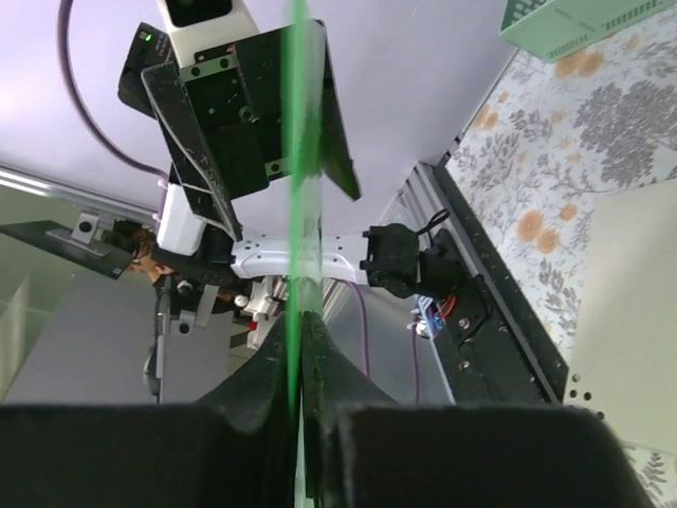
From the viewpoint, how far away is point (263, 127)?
31.8cm

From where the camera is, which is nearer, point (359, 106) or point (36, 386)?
point (359, 106)

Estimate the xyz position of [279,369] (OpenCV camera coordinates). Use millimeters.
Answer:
(-12, 23, 91)

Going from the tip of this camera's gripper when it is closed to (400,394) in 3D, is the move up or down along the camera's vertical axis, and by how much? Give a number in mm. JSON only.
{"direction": "down", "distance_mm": 205}

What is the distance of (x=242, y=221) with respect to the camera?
0.95 m

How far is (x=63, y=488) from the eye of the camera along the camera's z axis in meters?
0.03

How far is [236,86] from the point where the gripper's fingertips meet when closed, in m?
0.21

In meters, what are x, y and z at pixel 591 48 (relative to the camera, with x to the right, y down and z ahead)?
(0.305, -0.249, 0.576)

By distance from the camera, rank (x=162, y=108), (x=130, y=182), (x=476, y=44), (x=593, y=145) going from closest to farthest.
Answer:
1. (x=162, y=108)
2. (x=593, y=145)
3. (x=476, y=44)
4. (x=130, y=182)

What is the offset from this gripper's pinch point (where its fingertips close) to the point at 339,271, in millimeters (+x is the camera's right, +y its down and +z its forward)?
(12, 4, 487)

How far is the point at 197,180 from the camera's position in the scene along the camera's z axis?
300 mm

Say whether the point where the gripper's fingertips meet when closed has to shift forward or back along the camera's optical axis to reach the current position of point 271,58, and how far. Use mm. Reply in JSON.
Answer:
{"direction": "forward", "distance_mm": 152}

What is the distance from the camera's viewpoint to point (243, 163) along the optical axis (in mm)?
323

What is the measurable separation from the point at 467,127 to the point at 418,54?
150mm

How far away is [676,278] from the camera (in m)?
0.40

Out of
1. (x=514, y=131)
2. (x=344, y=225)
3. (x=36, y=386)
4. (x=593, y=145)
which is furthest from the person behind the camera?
(x=36, y=386)

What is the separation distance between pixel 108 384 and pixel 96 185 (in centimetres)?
171.7

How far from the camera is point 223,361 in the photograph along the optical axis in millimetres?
2702

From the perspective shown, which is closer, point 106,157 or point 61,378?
point 106,157

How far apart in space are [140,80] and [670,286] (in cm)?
46.7

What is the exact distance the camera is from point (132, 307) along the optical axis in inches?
97.54

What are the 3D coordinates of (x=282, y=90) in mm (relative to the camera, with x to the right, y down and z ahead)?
(-38, -111, 311)

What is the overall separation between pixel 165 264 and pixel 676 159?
1.936 feet

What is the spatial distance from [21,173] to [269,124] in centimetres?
75.4

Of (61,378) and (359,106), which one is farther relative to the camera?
(61,378)

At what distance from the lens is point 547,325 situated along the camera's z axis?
1.702ft
